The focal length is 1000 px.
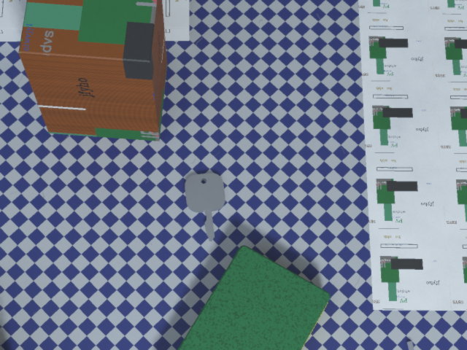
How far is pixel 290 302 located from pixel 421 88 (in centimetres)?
20.1

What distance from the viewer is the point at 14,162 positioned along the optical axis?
71.8cm

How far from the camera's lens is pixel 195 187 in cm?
71.1

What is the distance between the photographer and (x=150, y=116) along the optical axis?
0.68 m

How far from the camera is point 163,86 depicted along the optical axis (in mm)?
723

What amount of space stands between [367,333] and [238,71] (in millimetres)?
216

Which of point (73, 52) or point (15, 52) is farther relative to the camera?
point (15, 52)

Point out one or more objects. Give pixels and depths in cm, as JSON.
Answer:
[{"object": "key", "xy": [205, 197], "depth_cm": 70.8}]

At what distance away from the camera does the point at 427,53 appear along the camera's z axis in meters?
0.76

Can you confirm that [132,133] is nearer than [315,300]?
No

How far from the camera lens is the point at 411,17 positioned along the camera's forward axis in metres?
0.77

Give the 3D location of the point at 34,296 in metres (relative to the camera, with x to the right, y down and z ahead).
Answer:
(-0.136, 0.083, 0.684)

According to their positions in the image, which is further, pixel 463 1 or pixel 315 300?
pixel 463 1

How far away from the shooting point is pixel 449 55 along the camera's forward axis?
0.76 meters

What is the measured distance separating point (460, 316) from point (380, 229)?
8.1 cm

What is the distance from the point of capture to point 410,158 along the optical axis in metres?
0.73

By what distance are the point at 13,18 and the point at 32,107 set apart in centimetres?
6.8

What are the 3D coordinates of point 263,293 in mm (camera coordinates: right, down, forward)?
(20, 78, 661)
